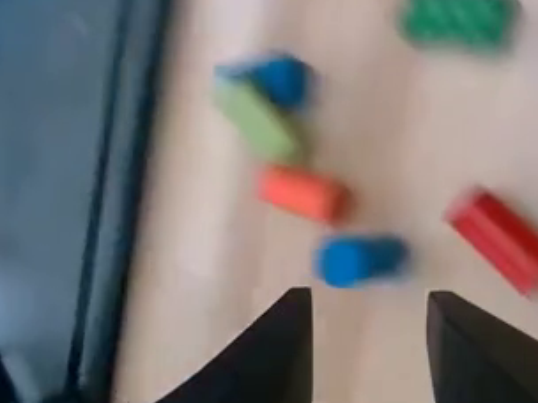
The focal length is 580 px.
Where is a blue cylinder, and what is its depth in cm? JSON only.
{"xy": [358, 260], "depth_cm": 31.4}
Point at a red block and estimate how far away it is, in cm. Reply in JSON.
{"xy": [503, 237], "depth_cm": 30.2}
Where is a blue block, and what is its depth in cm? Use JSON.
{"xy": [280, 71], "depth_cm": 38.7}
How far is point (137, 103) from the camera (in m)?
0.493
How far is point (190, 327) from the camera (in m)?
0.471
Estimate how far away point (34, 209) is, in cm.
213.3
